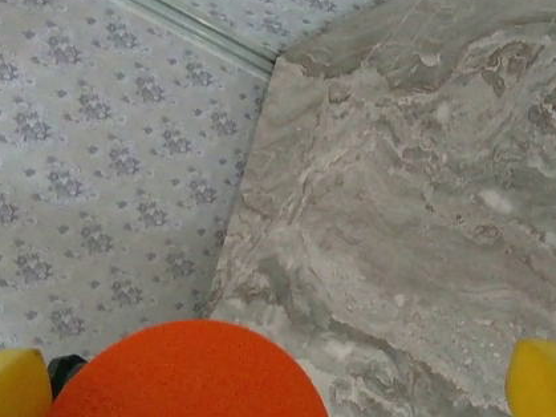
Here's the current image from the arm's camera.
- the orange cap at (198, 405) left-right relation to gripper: left
